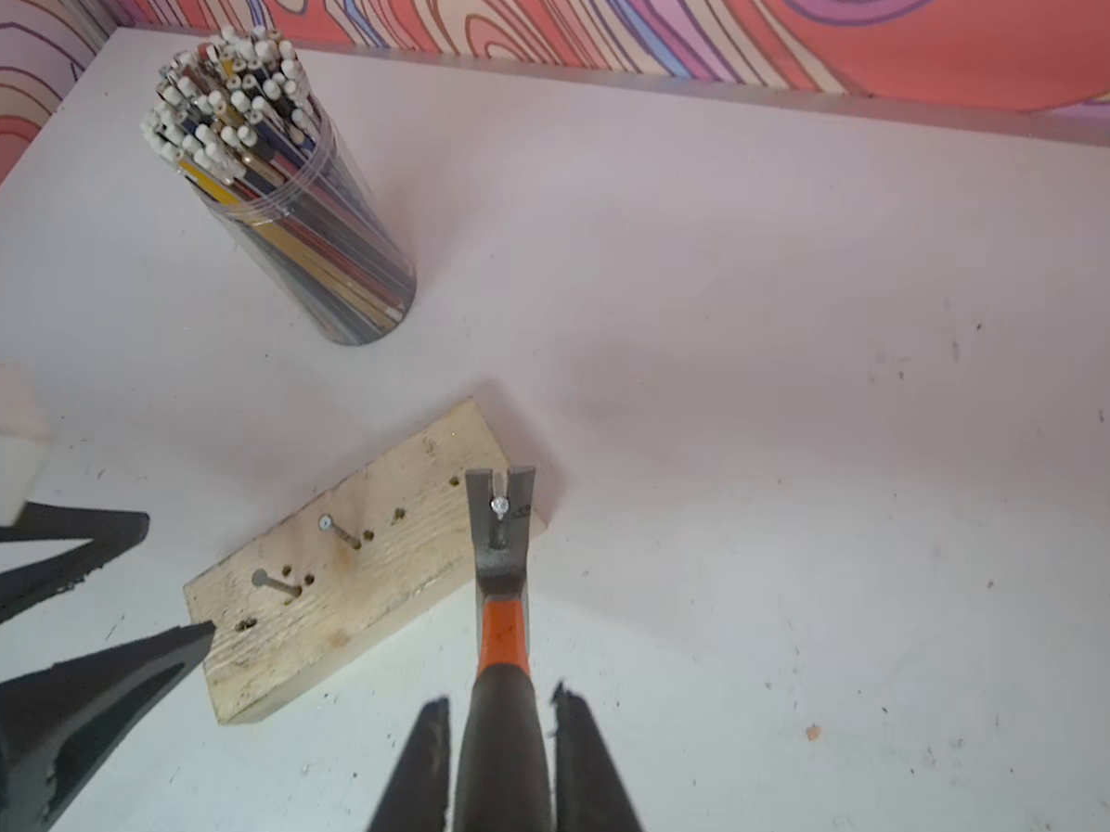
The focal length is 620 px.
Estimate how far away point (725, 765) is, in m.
0.313
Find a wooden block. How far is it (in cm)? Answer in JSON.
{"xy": [283, 639], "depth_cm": 34.5}
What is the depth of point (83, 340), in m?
0.518
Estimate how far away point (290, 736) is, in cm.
36.2
